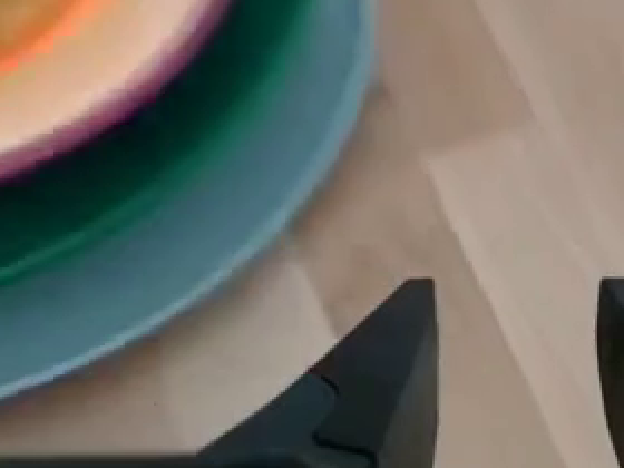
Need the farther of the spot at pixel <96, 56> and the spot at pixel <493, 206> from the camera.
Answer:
spot at pixel <493, 206>
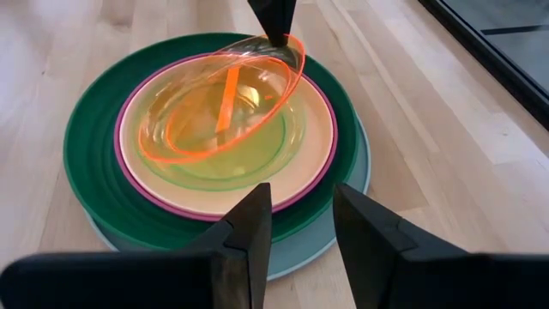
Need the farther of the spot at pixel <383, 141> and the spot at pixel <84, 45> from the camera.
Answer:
spot at pixel <84, 45>
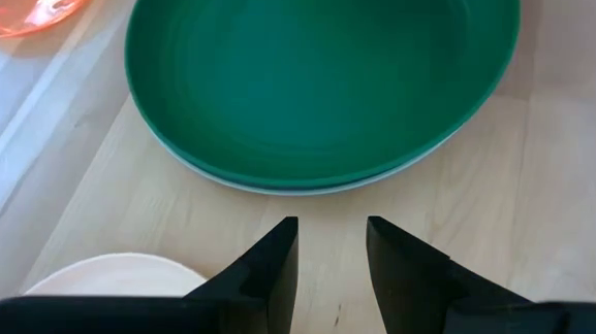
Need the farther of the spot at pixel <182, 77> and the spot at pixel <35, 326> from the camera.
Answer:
spot at pixel <182, 77>
